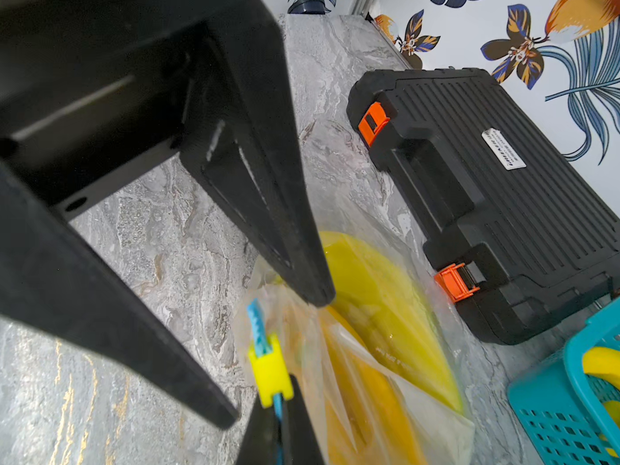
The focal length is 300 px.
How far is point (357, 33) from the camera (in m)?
0.635
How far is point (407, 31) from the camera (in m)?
0.654
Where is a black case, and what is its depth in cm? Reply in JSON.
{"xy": [490, 194], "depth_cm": 36.3}
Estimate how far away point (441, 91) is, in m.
0.448
